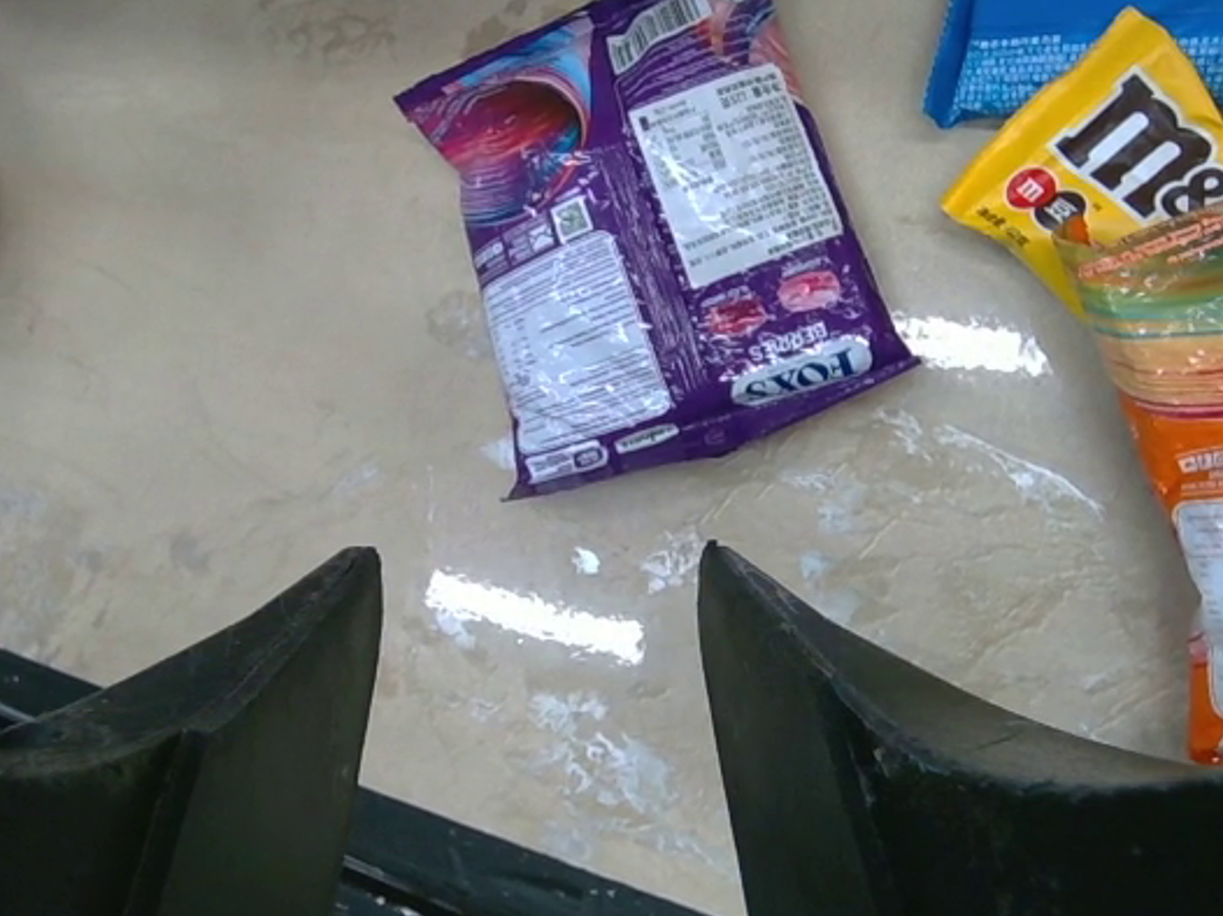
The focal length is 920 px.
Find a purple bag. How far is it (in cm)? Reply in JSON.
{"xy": [682, 303], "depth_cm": 28.9}
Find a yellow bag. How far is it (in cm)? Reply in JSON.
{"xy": [1121, 147], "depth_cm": 24.4}
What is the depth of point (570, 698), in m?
0.33
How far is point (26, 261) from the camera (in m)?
0.44
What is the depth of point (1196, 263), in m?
0.21
